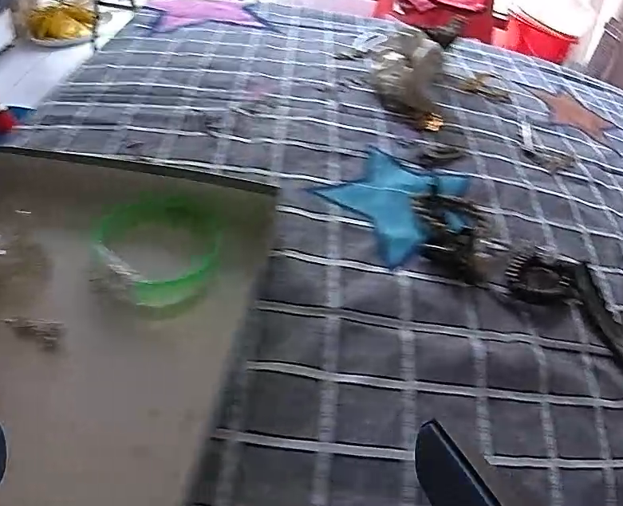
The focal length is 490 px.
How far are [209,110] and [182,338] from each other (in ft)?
0.756

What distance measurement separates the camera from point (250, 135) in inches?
15.02

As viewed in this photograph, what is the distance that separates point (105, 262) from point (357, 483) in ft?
0.573

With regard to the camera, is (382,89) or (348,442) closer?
(348,442)

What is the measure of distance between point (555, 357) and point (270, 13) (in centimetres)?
53.2

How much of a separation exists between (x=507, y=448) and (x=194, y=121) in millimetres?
330

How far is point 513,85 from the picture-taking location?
0.546 meters

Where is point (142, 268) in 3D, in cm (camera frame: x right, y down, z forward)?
(-9.6, 0.9, 27.0)

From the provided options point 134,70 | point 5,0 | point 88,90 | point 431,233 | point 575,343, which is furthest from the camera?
point 5,0

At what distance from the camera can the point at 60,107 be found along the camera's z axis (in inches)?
15.30

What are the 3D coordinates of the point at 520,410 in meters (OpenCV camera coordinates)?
(0.120, 0.084, 0.248)

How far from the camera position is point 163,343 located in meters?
0.240

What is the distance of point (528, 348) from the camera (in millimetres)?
277

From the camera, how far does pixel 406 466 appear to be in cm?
21.9

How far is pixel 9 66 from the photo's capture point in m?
1.558

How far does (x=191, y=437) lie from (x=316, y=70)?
39.0cm

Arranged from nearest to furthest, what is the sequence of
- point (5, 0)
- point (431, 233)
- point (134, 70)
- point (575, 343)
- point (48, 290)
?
point (48, 290)
point (575, 343)
point (431, 233)
point (134, 70)
point (5, 0)

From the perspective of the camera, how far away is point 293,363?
0.814 ft

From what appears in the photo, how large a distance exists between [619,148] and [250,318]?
19.47 inches

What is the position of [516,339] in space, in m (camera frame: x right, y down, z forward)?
(0.127, 0.050, 0.280)

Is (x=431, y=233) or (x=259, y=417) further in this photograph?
(x=431, y=233)

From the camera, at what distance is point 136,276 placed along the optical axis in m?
0.245
